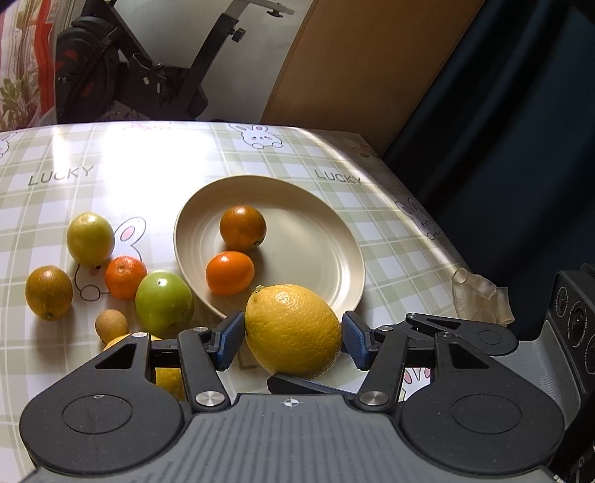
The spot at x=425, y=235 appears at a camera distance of 43 centimeters.
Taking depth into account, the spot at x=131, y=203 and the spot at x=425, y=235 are 43 centimeters apart.
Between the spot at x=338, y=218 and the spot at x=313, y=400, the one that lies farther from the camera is the spot at x=338, y=218.
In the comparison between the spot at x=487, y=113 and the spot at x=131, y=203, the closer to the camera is the spot at x=131, y=203.
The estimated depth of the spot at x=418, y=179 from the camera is 58 centimeters.
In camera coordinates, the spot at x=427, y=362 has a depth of 9 centimeters.
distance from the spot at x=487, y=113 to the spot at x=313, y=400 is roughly 59 centimeters
